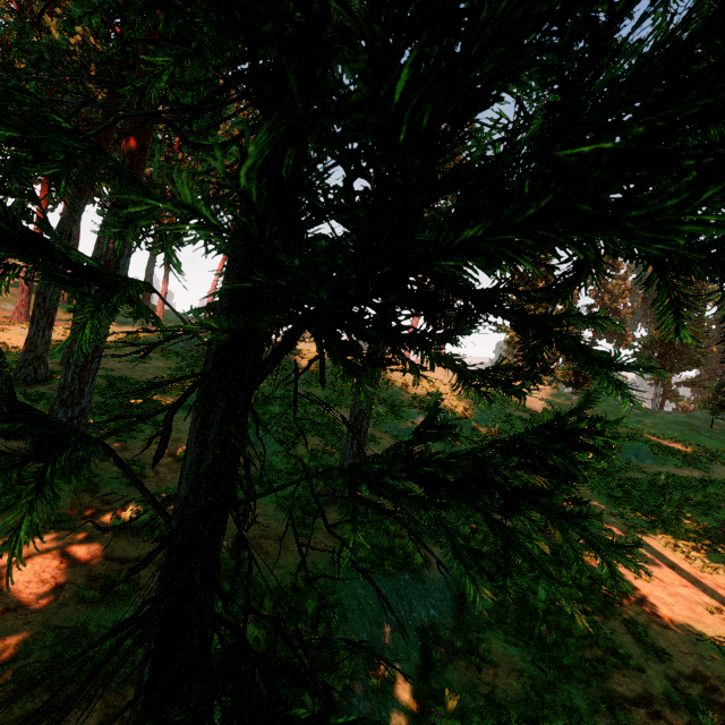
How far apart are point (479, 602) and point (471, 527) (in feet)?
35.1

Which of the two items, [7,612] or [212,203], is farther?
[7,612]

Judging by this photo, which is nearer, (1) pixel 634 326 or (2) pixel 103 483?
(2) pixel 103 483

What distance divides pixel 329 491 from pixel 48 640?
596 cm

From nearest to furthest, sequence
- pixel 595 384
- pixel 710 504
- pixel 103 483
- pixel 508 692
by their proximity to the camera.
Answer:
pixel 595 384 → pixel 508 692 → pixel 103 483 → pixel 710 504

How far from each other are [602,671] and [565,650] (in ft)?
2.07

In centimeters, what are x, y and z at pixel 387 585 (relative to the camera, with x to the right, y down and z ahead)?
(50, 440, 717)

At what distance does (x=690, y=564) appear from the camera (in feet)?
40.2

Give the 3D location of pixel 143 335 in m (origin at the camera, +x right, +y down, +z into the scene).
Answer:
(-18.13, -2.20, 29.98)

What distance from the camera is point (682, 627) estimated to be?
29.5 ft

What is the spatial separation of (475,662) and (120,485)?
28.5 ft

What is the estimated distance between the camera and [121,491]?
8.70 metres

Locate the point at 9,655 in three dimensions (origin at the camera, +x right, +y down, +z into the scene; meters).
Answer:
(-4.44, 3.68, 4.56)

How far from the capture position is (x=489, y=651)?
691 cm

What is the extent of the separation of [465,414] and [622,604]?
53.4ft

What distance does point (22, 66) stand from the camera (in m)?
22.0

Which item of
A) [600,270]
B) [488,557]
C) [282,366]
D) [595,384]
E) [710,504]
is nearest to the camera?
[600,270]

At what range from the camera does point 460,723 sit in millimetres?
5371

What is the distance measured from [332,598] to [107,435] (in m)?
6.20

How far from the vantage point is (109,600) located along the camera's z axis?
5.61 m

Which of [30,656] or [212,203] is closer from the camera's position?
[212,203]

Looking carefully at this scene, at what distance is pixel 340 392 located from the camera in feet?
85.3

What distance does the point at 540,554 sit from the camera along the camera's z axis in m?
10.9
